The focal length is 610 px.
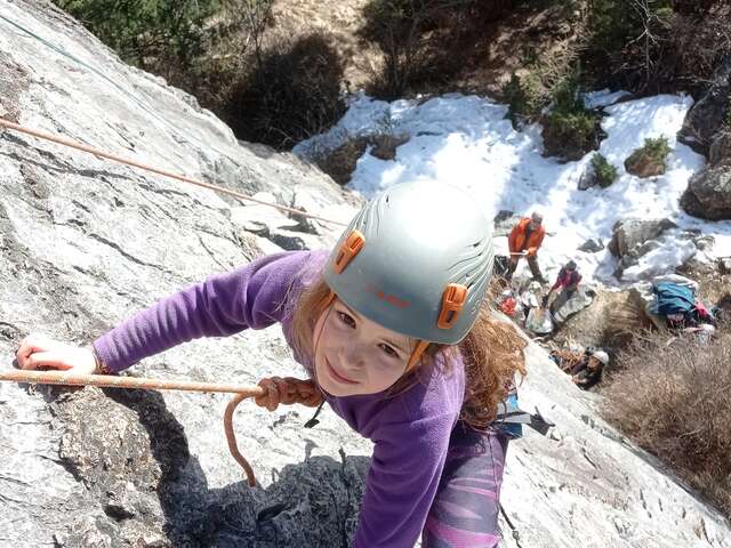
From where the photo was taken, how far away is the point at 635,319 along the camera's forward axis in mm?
8062

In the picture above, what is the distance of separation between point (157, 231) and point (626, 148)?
10.1m

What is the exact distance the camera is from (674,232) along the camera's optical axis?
9.55 meters

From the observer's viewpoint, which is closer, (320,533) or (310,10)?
(320,533)

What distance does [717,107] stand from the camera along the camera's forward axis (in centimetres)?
1052

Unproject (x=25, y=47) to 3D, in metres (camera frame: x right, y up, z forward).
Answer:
(-1.74, 1.16, 3.11)

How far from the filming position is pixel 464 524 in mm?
1837

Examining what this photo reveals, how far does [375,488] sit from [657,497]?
2.27 meters

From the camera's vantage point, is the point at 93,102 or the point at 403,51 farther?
the point at 403,51

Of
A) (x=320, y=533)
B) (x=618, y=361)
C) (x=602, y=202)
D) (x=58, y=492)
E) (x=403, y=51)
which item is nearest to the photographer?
(x=58, y=492)

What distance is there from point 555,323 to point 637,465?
5231mm

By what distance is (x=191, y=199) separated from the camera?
2.88 m

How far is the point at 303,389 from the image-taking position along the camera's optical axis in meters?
1.63

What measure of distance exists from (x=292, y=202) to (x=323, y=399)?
124 inches

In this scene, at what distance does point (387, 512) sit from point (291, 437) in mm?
552

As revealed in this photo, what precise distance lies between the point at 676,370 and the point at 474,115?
26.8 ft

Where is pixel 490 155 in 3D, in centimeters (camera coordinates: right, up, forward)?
(234, 221, 1133)

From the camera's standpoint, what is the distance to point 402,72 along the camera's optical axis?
1315 cm

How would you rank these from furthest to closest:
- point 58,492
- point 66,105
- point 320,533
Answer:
1. point 66,105
2. point 320,533
3. point 58,492

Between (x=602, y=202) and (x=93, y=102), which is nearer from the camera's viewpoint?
(x=93, y=102)

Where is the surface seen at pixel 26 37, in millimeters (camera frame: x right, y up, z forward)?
(-1863, 1304, 3334)

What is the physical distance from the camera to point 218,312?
1.66 meters

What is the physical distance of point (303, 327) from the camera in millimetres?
1542
